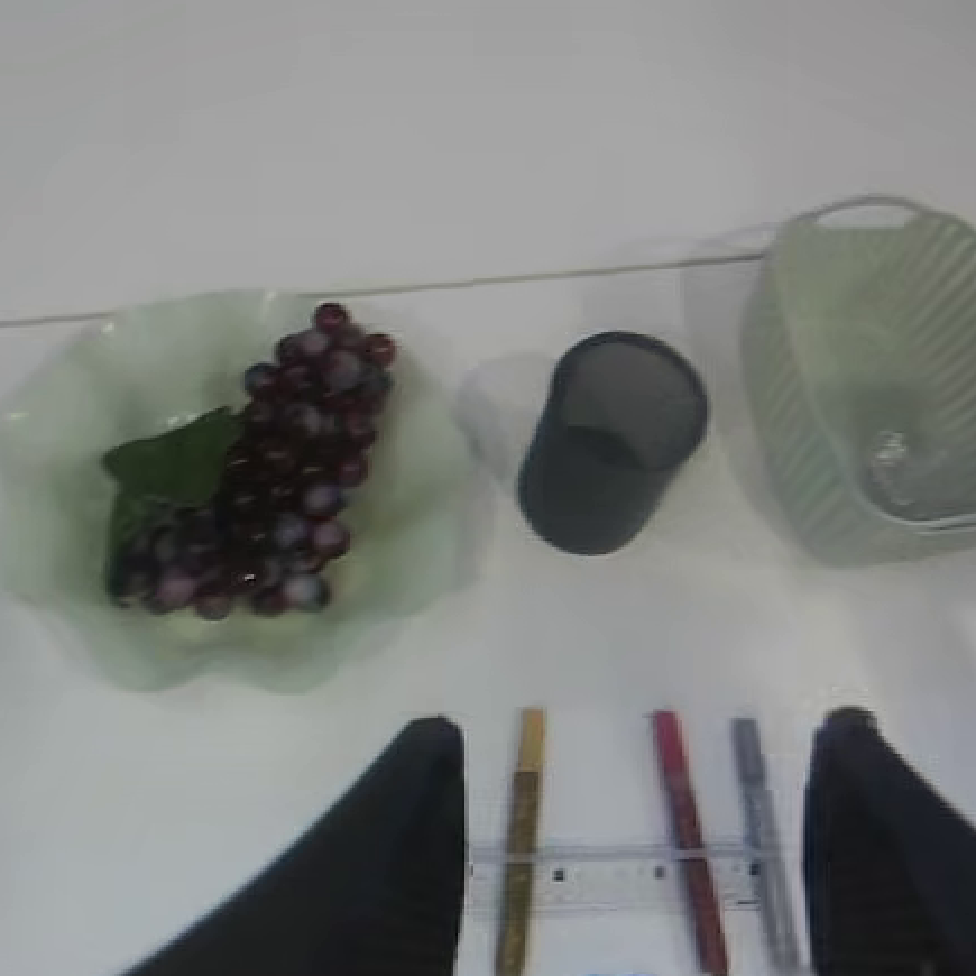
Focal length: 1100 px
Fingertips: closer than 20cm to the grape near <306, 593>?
nope
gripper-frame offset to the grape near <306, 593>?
15.8cm left; 16.3cm down; 38.6cm forward
